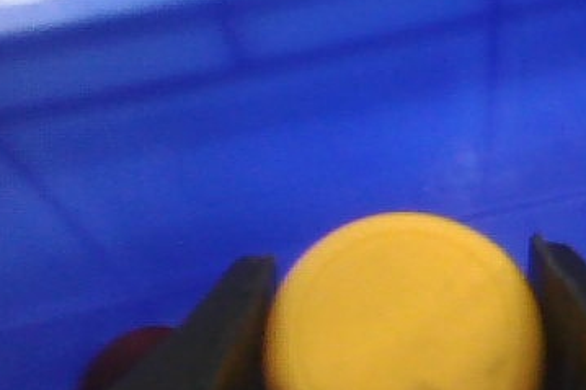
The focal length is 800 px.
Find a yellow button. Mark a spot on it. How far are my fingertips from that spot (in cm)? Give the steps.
Where the fingertips would meet: at (402, 309), depth ≈ 11.7 cm
Yellow button: at (403, 345), depth ≈ 9.9 cm
Ahead = object depth - fingertip depth = 9.9 - 11.7 = -1.8 cm
Right of the fingertips ≈ 0.0 cm
Down from the fingertips ≈ 0.0 cm
Straight-line distance = √(ahead² + right² + down²) = √((-1.8)² + 0.0² + 0.0²) = 1.8 cm
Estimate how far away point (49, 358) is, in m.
0.308
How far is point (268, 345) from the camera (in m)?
0.100
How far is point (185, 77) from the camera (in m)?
0.218
